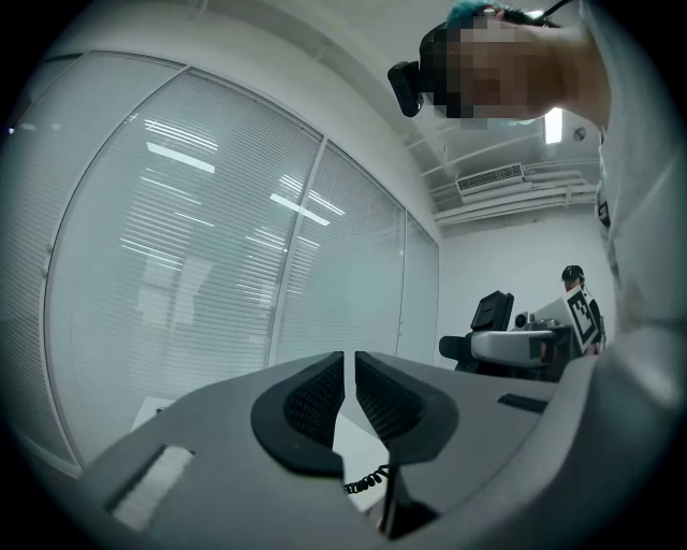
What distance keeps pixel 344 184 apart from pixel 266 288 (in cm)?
87.1

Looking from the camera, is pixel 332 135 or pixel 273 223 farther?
pixel 332 135

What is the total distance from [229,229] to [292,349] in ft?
2.082

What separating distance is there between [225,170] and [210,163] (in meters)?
0.079

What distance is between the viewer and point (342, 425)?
0.525 m

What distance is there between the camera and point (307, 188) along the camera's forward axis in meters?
0.853

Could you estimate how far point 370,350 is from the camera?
112.3cm

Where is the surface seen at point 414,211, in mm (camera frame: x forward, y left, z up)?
(1774, -837, 761)

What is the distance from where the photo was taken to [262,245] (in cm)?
69.9

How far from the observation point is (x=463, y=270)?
2073 millimetres

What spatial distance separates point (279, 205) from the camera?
0.760 meters

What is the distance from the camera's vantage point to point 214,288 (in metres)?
0.552

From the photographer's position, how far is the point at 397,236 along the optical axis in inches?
58.24

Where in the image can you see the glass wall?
(215, 269)

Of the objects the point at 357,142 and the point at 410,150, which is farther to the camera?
the point at 410,150

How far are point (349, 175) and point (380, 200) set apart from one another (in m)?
0.378

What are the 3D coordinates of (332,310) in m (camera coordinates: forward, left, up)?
(0.924, 0.072, -0.211)

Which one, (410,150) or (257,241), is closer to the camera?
(257,241)
